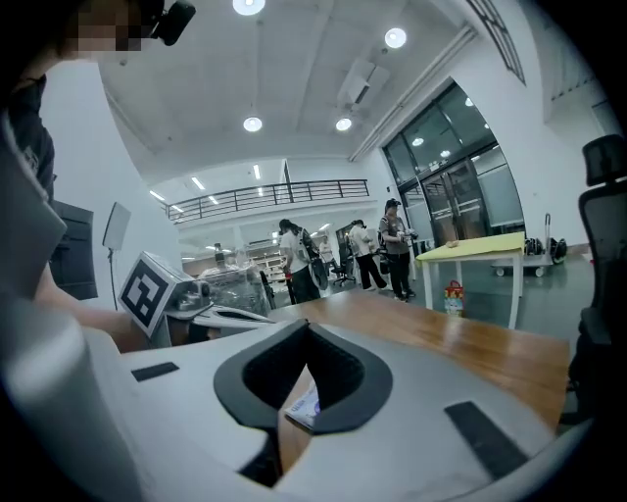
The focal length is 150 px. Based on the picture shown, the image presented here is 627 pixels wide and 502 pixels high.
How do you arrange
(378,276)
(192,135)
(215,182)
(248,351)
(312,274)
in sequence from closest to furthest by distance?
(248,351) → (312,274) → (378,276) → (192,135) → (215,182)

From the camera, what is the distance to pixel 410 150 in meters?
3.454

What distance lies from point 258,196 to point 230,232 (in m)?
1.474

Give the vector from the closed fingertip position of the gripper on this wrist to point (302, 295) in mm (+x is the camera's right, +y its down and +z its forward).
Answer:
(-116, 560, 1794)

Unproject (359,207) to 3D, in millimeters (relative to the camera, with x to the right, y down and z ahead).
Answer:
(1658, -1464, 4924)

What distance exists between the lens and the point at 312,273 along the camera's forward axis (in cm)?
189.5

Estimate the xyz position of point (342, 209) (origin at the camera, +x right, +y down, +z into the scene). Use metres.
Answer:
(1.032, -1.337, 4.795)

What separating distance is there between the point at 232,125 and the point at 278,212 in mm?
3169

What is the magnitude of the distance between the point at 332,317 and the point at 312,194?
4767mm

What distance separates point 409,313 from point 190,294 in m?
0.633

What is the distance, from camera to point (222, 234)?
14.442 ft

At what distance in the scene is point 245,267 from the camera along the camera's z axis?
1182 millimetres

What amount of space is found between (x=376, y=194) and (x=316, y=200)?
7.474 feet

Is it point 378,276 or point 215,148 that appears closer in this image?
point 378,276

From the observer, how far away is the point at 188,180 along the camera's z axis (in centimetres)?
442.6

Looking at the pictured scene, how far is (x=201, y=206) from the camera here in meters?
4.184

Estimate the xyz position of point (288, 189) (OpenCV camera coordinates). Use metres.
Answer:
(-0.783, -2.026, 4.793)

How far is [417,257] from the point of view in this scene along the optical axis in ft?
4.483

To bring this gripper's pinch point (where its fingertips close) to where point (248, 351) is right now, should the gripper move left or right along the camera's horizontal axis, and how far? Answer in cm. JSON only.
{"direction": "left", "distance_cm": 2.6}

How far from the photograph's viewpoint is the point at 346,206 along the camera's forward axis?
482.4cm

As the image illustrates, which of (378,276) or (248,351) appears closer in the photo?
(248,351)

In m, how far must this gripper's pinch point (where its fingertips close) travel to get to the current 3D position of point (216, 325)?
0.104

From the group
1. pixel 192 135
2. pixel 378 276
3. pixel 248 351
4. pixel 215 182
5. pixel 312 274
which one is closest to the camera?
pixel 248 351

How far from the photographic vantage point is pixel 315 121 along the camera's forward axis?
395.7cm

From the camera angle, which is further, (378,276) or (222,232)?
(222,232)

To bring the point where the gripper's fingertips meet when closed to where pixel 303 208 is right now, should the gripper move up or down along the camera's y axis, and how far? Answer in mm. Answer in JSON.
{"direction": "up", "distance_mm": 1331}

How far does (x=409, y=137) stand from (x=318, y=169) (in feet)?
10.458
